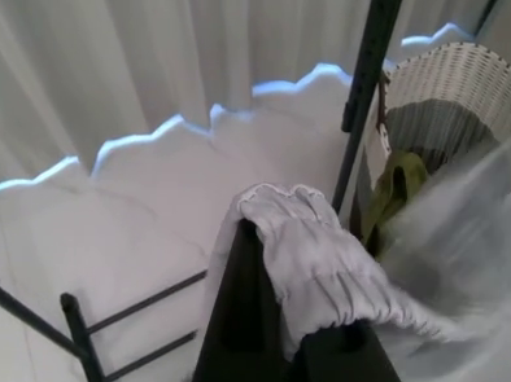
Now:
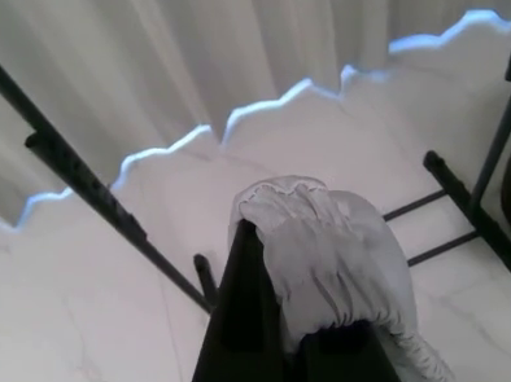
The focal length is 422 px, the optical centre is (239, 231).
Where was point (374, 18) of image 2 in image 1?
[237, 64]
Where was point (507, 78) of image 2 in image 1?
[343, 129]
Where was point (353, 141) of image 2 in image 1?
[222, 177]
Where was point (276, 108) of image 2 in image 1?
[149, 142]
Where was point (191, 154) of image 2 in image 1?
[58, 186]
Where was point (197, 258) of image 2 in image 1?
[65, 297]
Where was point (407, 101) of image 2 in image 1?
[270, 141]
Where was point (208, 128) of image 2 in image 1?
[76, 160]
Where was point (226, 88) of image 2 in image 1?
[95, 121]
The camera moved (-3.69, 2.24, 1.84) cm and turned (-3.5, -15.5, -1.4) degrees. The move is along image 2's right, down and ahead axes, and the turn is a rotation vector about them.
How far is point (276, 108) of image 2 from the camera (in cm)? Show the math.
Same point in image 1: (149, 142)
Lens distortion: small
With the camera's turn undone = (149, 142) rotated by (3.5, 15.5, 1.4) degrees = (267, 116)
Shift in x = 267 - 276 = -9 px, too small to triangulate
Estimated depth ≈ 144.8 cm
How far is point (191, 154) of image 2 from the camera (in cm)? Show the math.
Same point in image 1: (58, 186)
Lens distortion: small
With the camera's turn undone = (58, 186) rotated by (3.5, 15.5, 1.4) degrees = (182, 161)
Shift in x = 182 - 191 = -9 px, too small to triangulate
Estimated depth ≈ 145.0 cm
